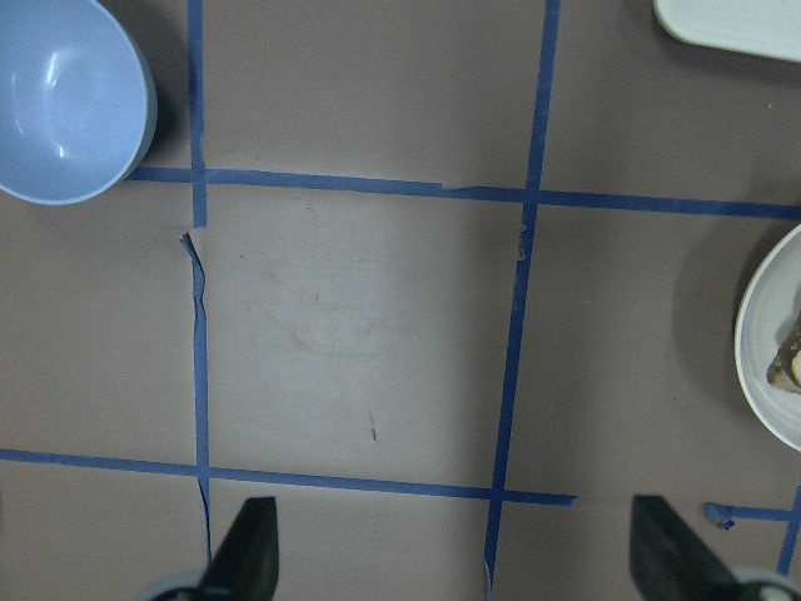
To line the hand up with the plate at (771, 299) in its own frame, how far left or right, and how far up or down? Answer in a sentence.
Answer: Move the gripper 250 mm to the right and 30 mm up.
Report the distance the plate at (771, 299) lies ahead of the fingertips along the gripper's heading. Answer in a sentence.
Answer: The forward offset of the plate at (771, 299) from the gripper's fingertips along the tool axis is 263 mm.
